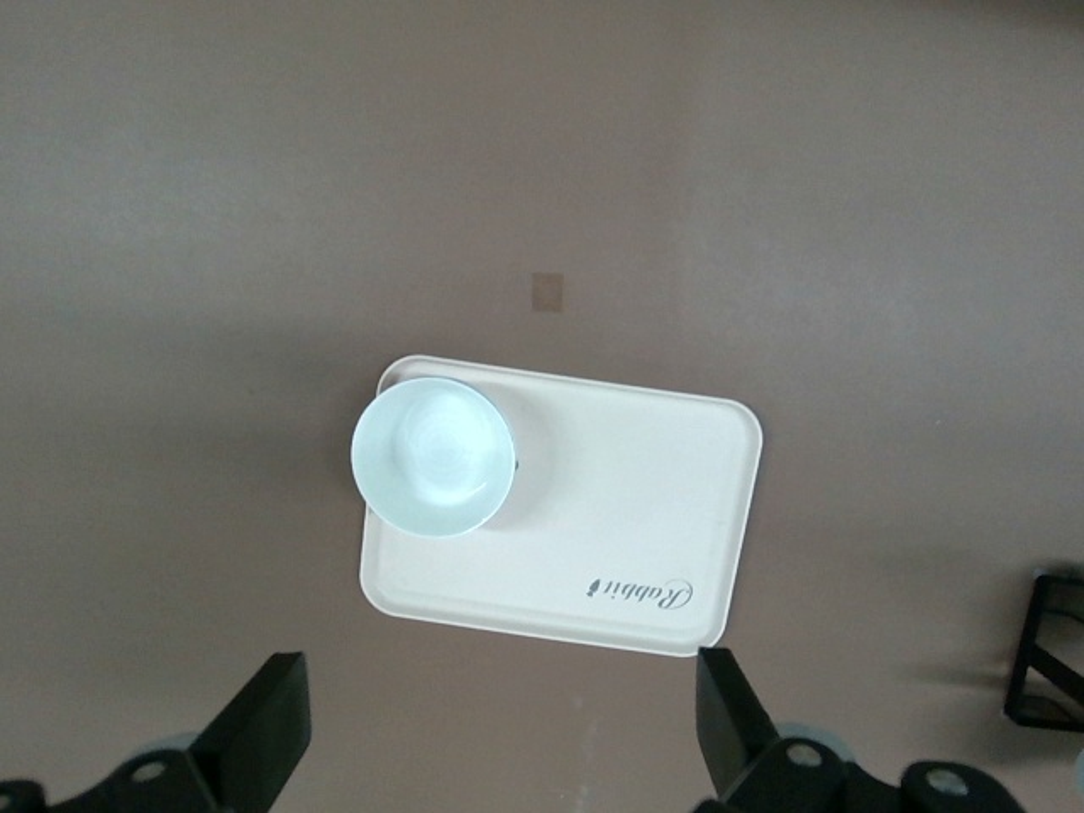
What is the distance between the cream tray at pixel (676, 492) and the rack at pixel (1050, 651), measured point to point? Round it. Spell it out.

Thirty-five centimetres.

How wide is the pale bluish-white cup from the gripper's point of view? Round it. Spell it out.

Twelve centimetres.

